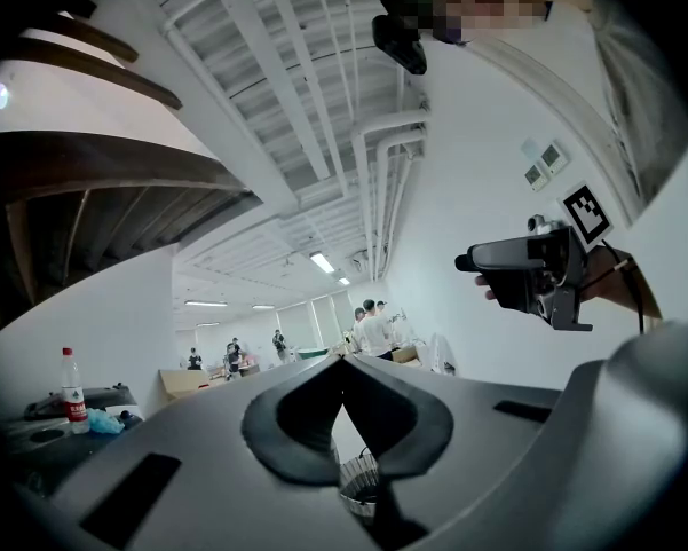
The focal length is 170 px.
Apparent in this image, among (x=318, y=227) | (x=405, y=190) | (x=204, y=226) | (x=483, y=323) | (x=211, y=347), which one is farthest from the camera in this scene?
(x=211, y=347)

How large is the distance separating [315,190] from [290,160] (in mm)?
348

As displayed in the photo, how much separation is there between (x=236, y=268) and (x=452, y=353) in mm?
3780

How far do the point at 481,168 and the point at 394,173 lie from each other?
0.963 m

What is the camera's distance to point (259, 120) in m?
0.881

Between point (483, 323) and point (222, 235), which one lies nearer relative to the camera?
point (483, 323)

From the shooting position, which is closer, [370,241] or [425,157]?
[425,157]

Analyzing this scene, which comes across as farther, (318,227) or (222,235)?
(318,227)

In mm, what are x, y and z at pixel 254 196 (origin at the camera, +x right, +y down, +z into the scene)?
(-831, -737, 1427)

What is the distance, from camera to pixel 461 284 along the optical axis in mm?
1326

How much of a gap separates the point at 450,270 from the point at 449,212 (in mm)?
572

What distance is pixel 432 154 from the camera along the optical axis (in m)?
1.027

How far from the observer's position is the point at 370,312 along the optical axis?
2.906 meters

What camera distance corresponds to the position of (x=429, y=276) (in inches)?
80.05

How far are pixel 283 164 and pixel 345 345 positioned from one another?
5184 mm

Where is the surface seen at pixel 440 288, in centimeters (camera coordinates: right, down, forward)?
(108.1, 14.3, 180.6)

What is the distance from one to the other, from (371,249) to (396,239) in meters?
0.533

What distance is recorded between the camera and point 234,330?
5.076 metres

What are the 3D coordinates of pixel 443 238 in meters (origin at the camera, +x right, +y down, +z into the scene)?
(0.881, -0.324, 1.396)

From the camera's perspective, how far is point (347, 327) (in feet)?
17.404

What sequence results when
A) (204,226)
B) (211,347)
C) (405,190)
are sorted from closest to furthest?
(204,226) → (405,190) → (211,347)

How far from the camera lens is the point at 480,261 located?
0.468ft

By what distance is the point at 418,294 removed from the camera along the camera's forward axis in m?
2.688
